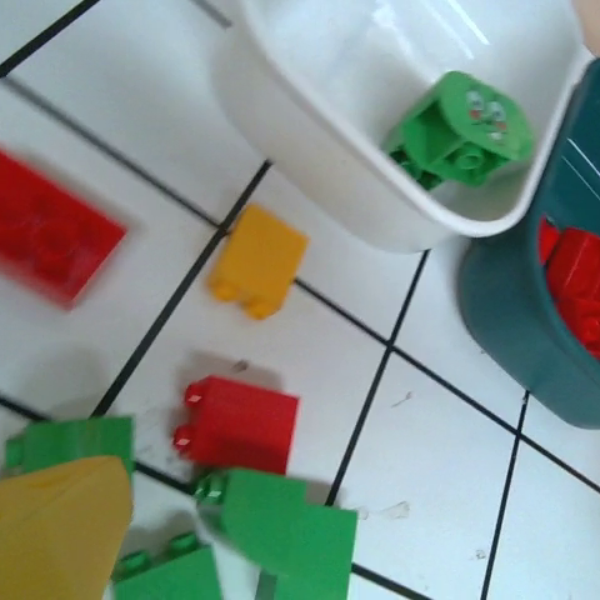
Query: Check whether the end effector's approach axis comes within 5 cm of the white tray located at <330, 188>. (yes/no)
Result: Yes.
Query: What vertical correction in the tool frame aligns the tool tip with the green brick located at <460, 125>?
Result: Up by 4.5 cm.
Query: How far do I need to slide sideways to line up with the green brick located at <460, 125>?
Result: Right by 4.2 cm.
Query: In gripper-forward terms, how far away is the white tray located at <330, 188> from the tips?
Result: Approx. 15.9 cm.
